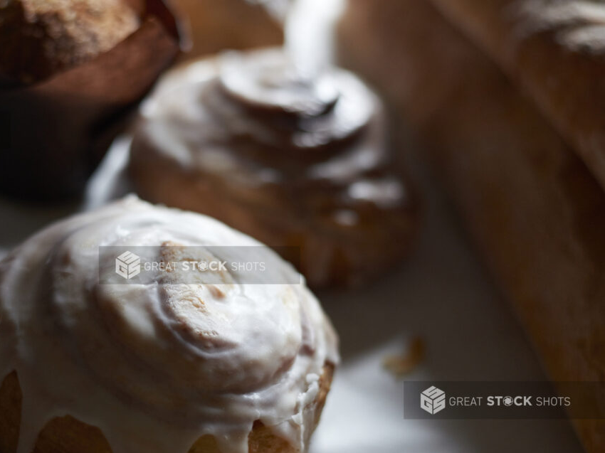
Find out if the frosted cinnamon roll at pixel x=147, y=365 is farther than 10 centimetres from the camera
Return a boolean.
true
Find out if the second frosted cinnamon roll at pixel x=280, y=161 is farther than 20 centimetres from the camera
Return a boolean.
true
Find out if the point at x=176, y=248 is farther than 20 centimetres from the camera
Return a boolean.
true
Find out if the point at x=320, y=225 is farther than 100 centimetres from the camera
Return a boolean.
false
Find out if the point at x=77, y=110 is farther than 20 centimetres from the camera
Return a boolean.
true
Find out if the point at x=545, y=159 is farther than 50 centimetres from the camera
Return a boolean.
false
